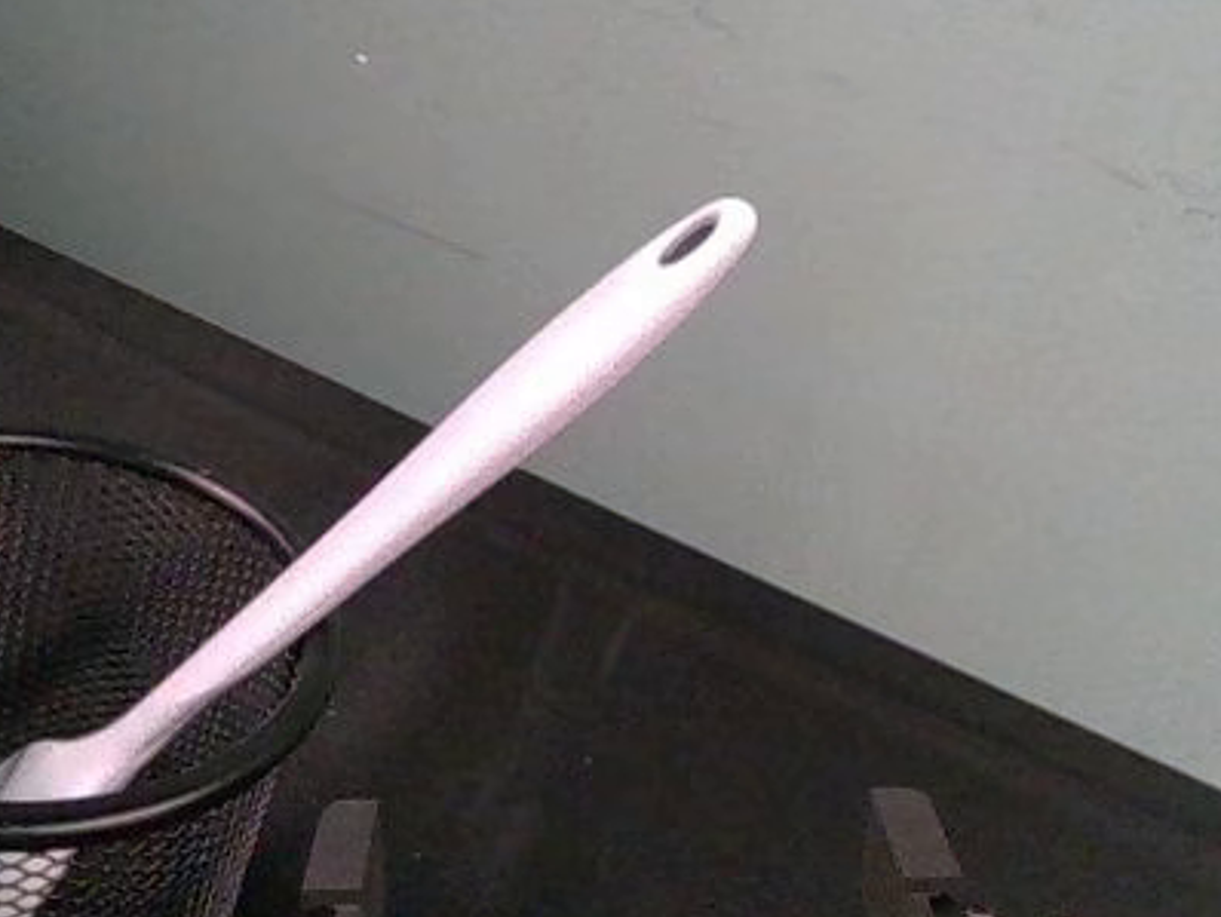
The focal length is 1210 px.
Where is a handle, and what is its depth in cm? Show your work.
Position in the image: (627, 311)
Opposite edges: (117, 759), (750, 206)
Span in pixels = sqrt((750 - 117)^2 + (759 - 206)^2) = 841 px
Actual span: about 13.3 cm
Depth = focal length * actual span / span in pixels = 1210 * 13.3 / 841 = 19.1 cm
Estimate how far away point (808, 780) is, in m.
0.349
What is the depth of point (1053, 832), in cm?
36.3
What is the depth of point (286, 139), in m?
0.773
